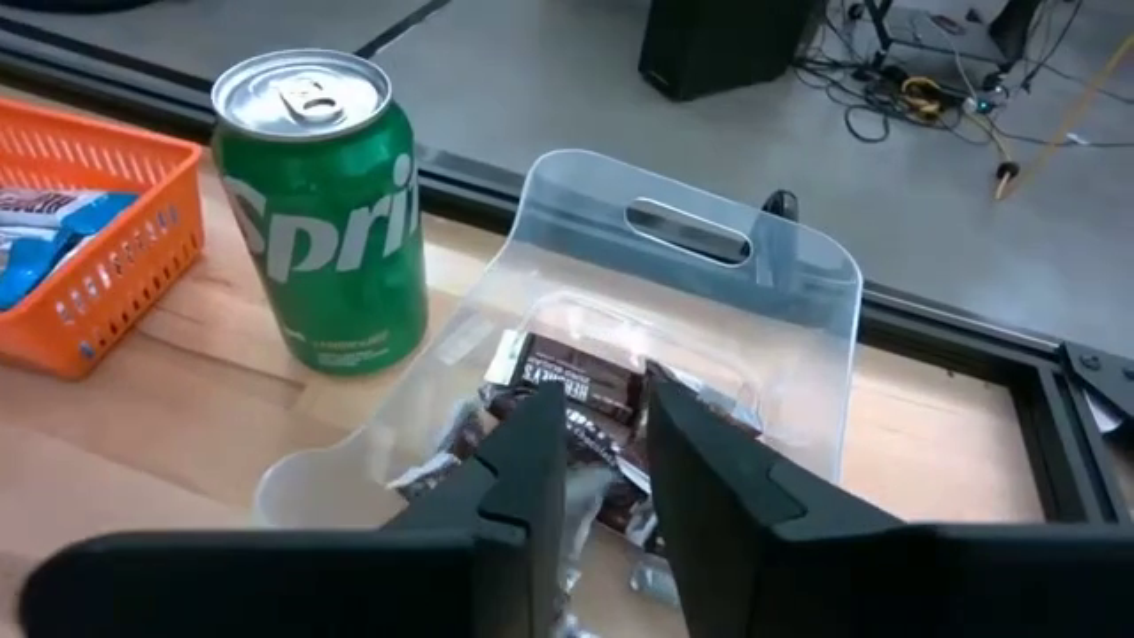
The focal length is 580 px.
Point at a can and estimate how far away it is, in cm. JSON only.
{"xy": [312, 139], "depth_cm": 17.0}
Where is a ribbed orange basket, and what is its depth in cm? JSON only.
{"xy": [64, 151], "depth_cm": 27.8}
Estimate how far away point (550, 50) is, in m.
2.24
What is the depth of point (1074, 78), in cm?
256.5
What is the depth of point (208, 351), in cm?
25.9
